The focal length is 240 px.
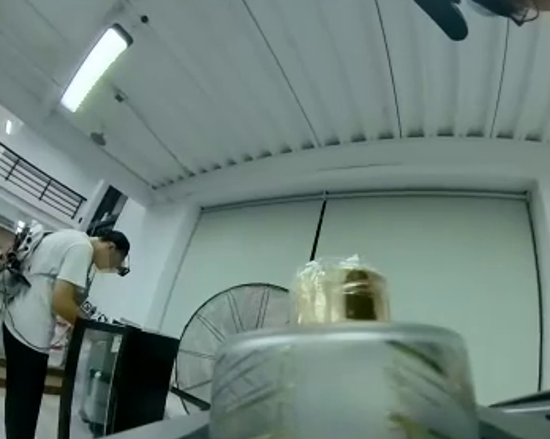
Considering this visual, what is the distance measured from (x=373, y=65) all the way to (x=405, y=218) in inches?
45.75

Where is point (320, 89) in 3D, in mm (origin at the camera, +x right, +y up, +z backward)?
(297, 1014, -1803)

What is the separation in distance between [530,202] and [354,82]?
163.3cm

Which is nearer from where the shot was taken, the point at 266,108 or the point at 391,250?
the point at 391,250

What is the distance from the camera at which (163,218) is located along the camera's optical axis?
3.464m

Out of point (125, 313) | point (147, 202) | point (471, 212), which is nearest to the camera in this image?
point (471, 212)

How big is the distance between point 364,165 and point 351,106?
481 millimetres

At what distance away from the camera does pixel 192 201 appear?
3.283m

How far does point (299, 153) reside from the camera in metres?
2.425

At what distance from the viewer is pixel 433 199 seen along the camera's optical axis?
5.601 ft

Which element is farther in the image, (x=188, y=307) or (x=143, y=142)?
(x=143, y=142)

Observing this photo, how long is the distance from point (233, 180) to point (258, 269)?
1111mm

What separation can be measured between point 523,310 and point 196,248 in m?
3.282

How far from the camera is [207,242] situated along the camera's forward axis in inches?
115.46

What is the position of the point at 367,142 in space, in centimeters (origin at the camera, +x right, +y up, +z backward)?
(77.7, 71.1, -203.9)

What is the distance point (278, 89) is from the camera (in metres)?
1.928

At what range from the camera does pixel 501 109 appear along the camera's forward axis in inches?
49.12

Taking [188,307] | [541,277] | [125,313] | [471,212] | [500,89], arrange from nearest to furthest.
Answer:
[541,277] < [500,89] < [471,212] < [188,307] < [125,313]

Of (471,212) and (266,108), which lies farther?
(266,108)

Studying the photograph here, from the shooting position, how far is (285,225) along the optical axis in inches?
94.65

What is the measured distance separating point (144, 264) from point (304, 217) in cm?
225.6

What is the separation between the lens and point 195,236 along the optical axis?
3154 millimetres

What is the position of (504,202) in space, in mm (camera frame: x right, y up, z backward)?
(1746, 253, -1359)
